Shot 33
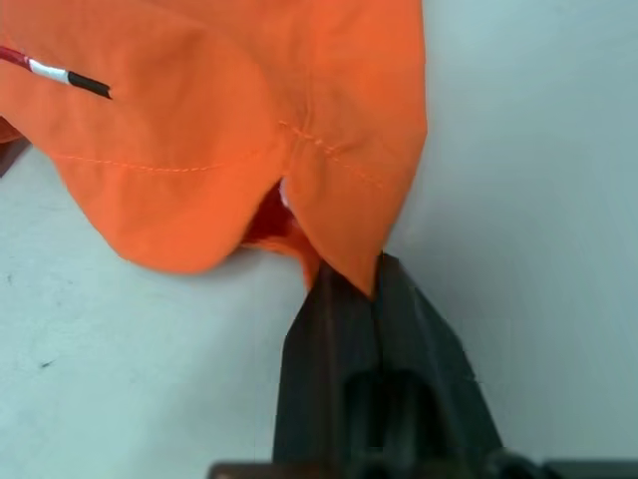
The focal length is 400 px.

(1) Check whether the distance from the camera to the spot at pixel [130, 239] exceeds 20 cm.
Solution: Nope.
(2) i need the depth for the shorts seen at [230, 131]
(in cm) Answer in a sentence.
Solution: The depth at the shorts seen at [230, 131] is 9.6 cm.
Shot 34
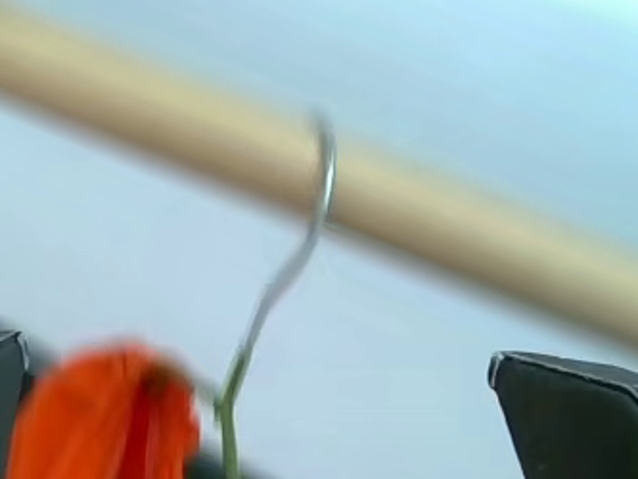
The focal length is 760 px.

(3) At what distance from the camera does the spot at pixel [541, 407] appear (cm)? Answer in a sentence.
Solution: Seen from the camera, the spot at pixel [541, 407] lies at a depth of 9.8 cm.
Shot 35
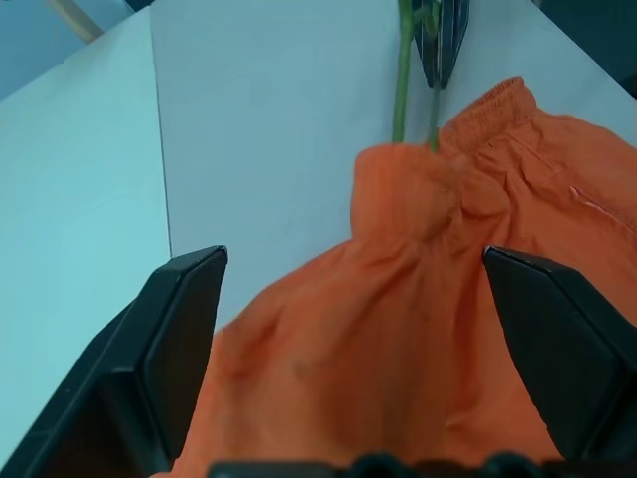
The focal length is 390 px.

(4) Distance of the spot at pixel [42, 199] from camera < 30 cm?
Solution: Nope.
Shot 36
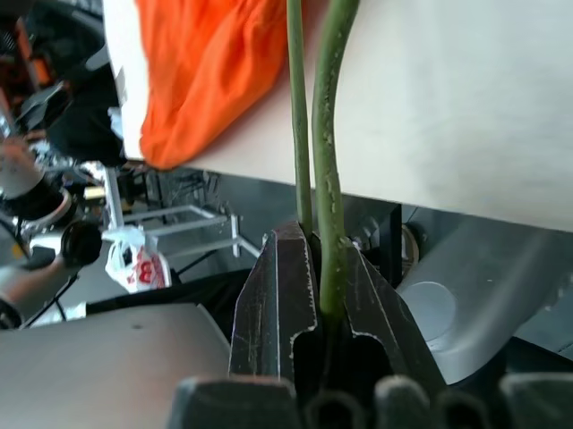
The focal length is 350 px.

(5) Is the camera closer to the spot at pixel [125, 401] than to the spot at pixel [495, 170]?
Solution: Nope.
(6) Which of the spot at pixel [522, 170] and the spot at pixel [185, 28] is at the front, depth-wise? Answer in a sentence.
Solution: Of the spot at pixel [522, 170] and the spot at pixel [185, 28], nearest the camera position is the spot at pixel [522, 170].
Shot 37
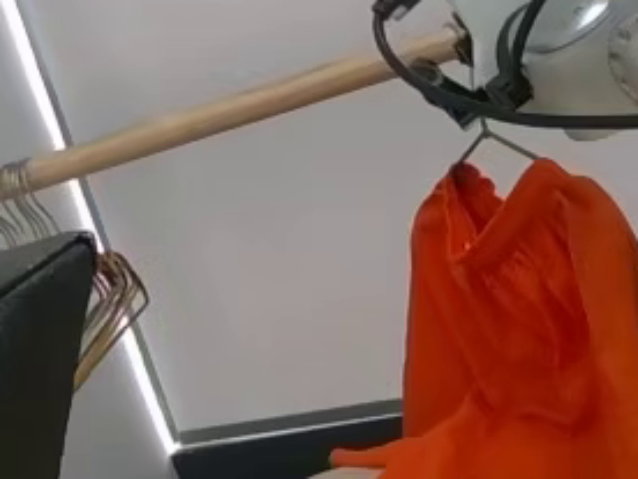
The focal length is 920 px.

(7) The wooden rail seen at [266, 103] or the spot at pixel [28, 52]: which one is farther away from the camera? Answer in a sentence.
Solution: Out of the wooden rail seen at [266, 103] and the spot at pixel [28, 52], the one further from the camera is the spot at pixel [28, 52].
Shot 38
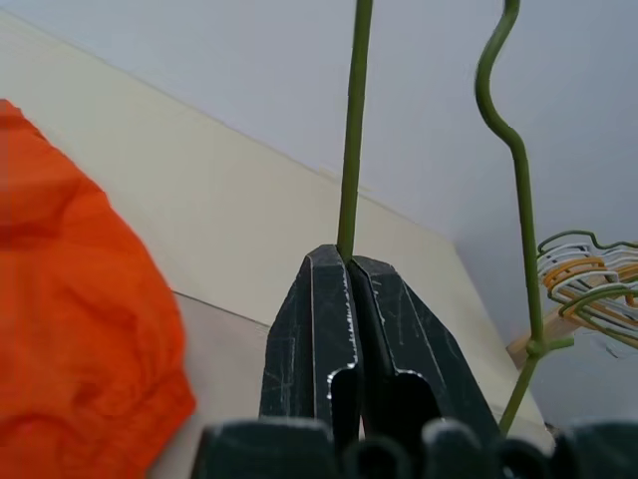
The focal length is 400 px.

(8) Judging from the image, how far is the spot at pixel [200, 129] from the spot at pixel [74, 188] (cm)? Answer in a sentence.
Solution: Measured point to point, the spot at pixel [200, 129] and the spot at pixel [74, 188] are 30.9 cm apart.
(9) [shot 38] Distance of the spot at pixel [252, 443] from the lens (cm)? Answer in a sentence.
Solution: The z-distance from the camera to the spot at pixel [252, 443] is 4.6 cm.
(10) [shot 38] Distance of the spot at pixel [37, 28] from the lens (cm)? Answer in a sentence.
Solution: The range from the camera to the spot at pixel [37, 28] is 49.2 cm.
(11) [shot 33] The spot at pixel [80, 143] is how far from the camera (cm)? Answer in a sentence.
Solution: The estimated depth of the spot at pixel [80, 143] from the camera is 10.2 cm.
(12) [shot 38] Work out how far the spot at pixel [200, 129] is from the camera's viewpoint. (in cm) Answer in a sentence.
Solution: The z-distance from the camera to the spot at pixel [200, 129] is 57.1 cm.
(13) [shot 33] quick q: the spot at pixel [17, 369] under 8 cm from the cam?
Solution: Nope.
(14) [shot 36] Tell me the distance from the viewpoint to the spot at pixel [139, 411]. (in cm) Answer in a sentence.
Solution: Measured from the camera, the spot at pixel [139, 411] is 21.4 cm away.
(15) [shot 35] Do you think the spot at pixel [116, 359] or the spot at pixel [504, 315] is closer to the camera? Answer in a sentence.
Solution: Comparing the spot at pixel [116, 359] with the spot at pixel [504, 315], the nearer to the camera is the spot at pixel [116, 359].
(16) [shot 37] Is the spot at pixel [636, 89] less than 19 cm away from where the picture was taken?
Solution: Nope.
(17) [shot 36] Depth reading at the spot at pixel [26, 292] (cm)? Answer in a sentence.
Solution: The estimated depth of the spot at pixel [26, 292] from the camera is 40.4 cm.
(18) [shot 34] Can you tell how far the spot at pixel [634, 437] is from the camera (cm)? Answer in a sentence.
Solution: The spot at pixel [634, 437] lies at roughly 7.9 cm from the camera.
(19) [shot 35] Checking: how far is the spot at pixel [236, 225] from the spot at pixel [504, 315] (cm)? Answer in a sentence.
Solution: Going straight from the spot at pixel [236, 225] to the spot at pixel [504, 315] covers 26.7 cm.
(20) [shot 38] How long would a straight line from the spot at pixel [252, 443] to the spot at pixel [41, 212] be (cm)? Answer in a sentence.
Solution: The vector from the spot at pixel [252, 443] to the spot at pixel [41, 212] has a length of 28.3 cm.
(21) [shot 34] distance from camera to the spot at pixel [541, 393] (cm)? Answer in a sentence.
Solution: The spot at pixel [541, 393] appears at a camera distance of 9.8 cm.
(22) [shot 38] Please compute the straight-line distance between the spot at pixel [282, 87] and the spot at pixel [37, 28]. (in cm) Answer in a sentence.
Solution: The 3D distance between the spot at pixel [282, 87] and the spot at pixel [37, 28] comes to 31.8 cm.
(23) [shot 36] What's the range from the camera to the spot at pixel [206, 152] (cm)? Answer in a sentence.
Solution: Looking through the camera, the spot at pixel [206, 152] is about 31.4 cm away.
